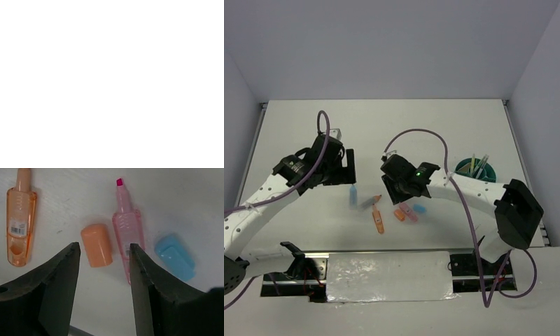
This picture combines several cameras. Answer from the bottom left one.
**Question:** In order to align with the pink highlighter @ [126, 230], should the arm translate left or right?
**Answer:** Right

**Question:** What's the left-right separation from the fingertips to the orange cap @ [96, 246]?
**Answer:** Left: 0.9 centimetres

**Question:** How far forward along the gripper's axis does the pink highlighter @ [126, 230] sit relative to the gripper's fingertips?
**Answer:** 5.1 centimetres

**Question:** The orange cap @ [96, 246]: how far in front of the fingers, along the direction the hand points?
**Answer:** 4.2 centimetres

